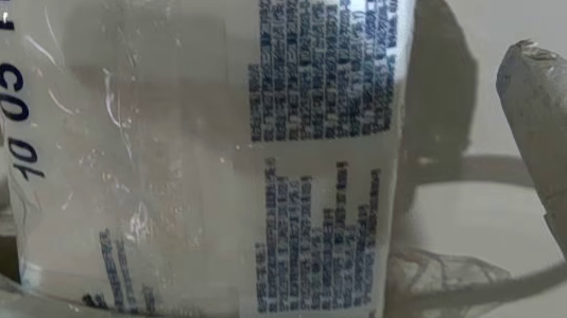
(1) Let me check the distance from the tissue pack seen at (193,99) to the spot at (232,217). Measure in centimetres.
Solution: Approximately 3.0 centimetres
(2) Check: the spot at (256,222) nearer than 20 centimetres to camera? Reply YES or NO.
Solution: YES
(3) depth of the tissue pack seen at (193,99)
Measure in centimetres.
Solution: Approximately 13.6 centimetres
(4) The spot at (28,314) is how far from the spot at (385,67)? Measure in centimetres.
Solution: Approximately 10.7 centimetres
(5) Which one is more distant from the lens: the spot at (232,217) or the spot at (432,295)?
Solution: The spot at (432,295)
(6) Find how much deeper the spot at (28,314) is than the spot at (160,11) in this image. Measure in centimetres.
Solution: Approximately 4.3 centimetres
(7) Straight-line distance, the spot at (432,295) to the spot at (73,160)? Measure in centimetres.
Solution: Approximately 12.4 centimetres
